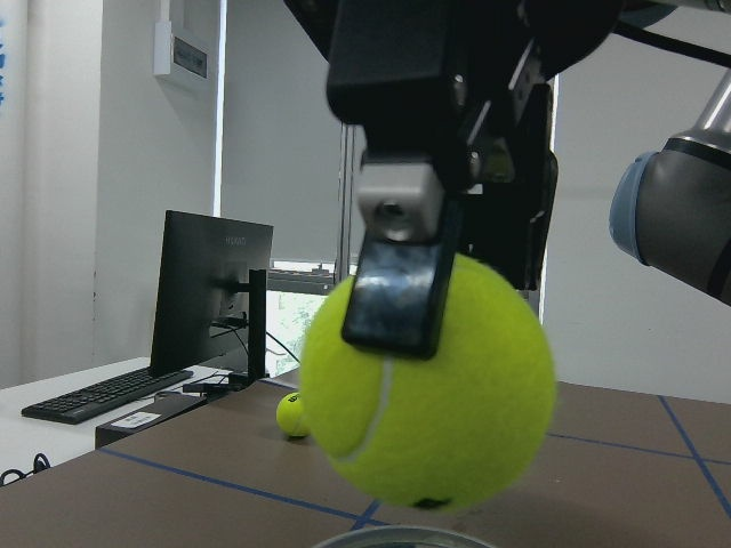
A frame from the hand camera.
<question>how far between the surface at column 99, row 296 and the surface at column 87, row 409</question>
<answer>1.127m.</answer>
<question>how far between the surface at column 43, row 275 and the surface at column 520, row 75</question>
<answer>2.440m.</answer>
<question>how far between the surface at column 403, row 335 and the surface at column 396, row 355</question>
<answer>0.006m.</answer>
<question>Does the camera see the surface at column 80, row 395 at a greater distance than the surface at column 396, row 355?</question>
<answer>Yes.</answer>
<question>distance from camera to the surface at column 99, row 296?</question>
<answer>2.126m.</answer>
